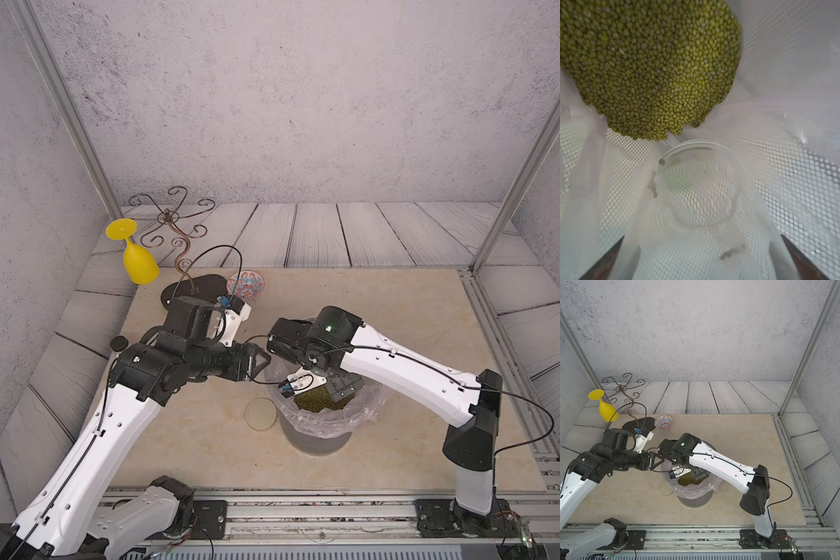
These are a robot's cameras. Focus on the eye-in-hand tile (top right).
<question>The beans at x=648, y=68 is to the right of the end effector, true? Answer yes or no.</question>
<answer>No.</answer>
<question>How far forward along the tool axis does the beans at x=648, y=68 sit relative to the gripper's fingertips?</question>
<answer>Roughly 4.7 inches.</answer>
